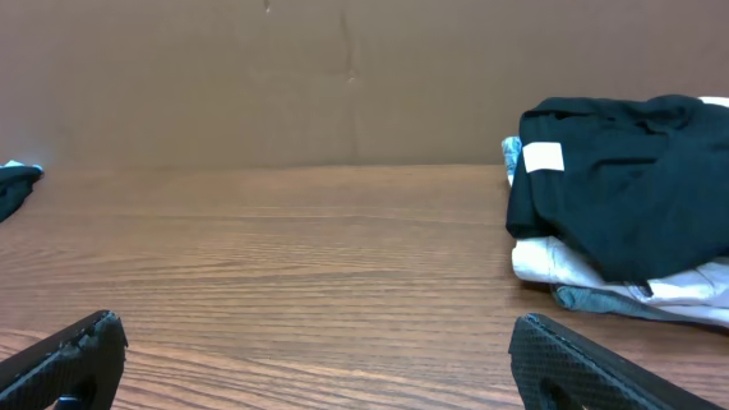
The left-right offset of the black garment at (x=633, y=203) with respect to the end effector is 22.7 centimetres right.
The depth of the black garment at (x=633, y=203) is 29.5 centimetres.
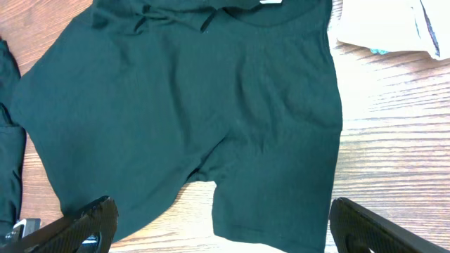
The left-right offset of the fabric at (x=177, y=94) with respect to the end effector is 7.7 centimetres left.
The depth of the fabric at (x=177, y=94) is 37.7 centimetres.
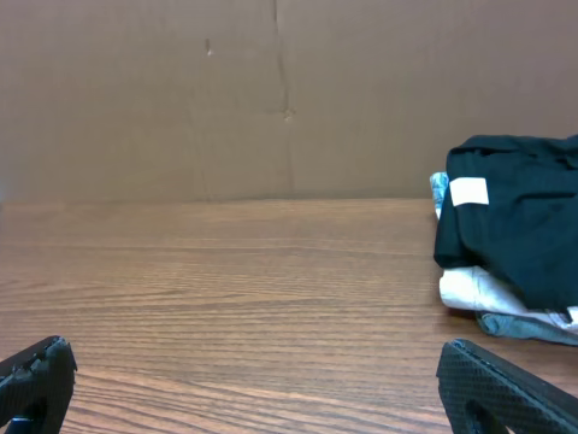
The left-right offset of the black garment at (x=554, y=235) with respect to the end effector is 22.7 centimetres right.
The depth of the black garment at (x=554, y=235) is 29.5 centimetres.
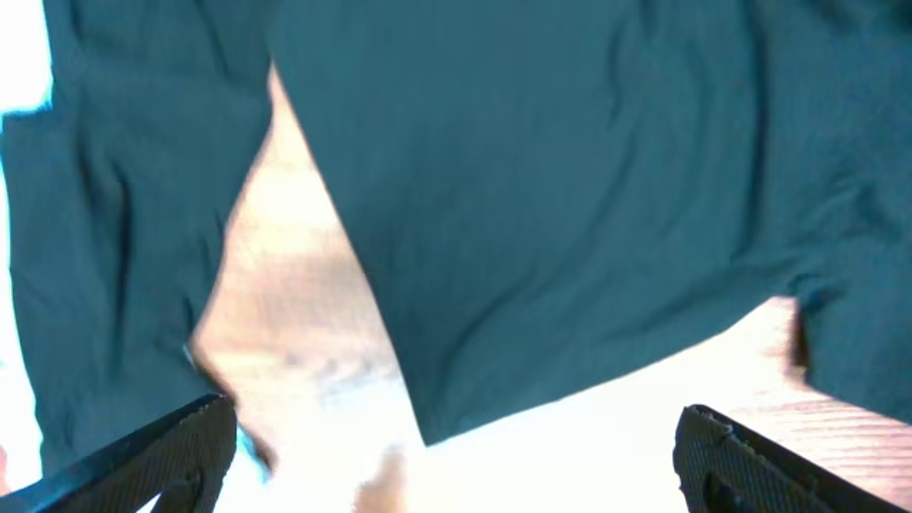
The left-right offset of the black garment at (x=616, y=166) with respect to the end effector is 13.7 centimetres right.
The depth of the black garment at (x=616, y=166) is 39.8 centimetres.
